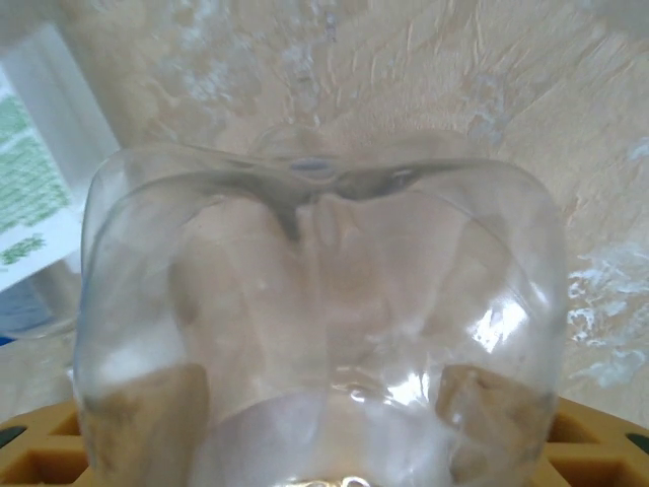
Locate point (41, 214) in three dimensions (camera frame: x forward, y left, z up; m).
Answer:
(0.128, 0.091, 0.009)

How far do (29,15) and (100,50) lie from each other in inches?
1.27

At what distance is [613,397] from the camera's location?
0.505ft

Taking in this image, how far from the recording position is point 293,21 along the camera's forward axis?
0.144 metres

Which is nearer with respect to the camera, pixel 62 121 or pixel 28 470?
pixel 28 470

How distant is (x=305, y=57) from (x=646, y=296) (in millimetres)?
153

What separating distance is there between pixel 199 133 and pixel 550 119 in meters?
0.130

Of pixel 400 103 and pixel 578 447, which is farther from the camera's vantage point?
pixel 400 103

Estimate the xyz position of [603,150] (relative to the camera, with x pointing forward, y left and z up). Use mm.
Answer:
(138, -98, 31)

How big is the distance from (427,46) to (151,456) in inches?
5.62

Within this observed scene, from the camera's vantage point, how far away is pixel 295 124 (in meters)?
0.151

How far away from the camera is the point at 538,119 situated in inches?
5.46

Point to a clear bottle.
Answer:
(314, 304)

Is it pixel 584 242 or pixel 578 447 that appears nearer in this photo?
pixel 578 447

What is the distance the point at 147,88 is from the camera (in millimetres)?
157

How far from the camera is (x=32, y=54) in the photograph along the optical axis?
0.433 ft

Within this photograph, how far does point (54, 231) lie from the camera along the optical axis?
128mm

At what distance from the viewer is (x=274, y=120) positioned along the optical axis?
0.152 meters
